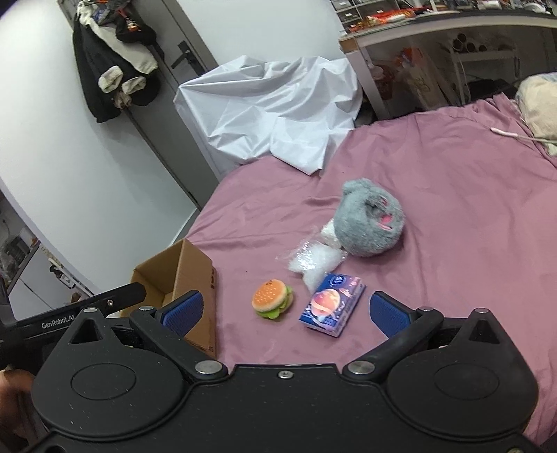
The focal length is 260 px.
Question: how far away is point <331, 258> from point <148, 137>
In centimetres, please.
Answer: 162.2

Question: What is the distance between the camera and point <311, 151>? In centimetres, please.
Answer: 60.7

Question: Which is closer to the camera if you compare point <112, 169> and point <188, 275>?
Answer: point <188, 275>

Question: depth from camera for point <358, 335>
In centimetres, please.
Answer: 25.4

